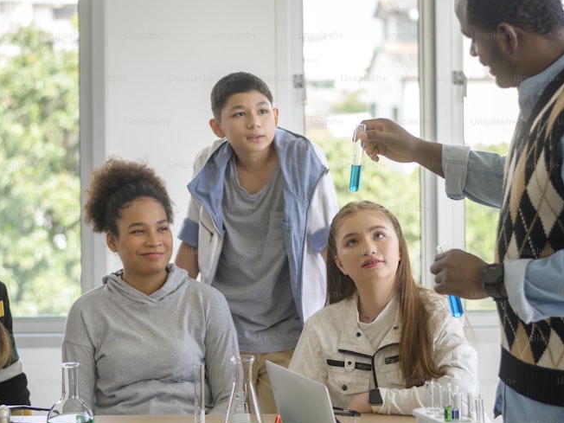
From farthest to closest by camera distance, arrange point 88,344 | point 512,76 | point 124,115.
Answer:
point 124,115 → point 88,344 → point 512,76

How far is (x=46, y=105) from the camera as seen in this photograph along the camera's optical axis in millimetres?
3678

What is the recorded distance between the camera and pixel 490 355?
11.8ft

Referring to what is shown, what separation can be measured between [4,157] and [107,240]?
4.33ft

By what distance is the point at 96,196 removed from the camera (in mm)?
2672

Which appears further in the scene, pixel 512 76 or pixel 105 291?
pixel 105 291

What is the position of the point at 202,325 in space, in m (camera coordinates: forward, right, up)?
(2.46, -0.23, -0.34)

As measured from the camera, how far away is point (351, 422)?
1976 millimetres

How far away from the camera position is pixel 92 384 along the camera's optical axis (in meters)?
2.39

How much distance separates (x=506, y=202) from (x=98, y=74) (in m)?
2.36

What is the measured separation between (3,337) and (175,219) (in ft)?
3.44

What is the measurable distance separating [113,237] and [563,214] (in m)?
1.52

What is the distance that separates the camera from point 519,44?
1564 mm

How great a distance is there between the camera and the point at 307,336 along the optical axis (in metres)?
2.35

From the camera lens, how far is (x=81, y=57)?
3.62 m

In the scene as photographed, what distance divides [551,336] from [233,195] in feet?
4.87

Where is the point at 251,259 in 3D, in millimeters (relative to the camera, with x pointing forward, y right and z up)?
(2804, -103, -163)

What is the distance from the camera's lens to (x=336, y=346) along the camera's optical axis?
2.29 metres

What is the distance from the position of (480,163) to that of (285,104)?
1736 mm

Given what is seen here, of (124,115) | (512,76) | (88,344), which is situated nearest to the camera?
(512,76)

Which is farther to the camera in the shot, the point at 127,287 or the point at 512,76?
the point at 127,287

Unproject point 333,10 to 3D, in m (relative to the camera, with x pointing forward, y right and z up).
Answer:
(3.71, 0.23, 0.89)

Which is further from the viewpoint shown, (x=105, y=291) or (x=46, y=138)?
(x=46, y=138)
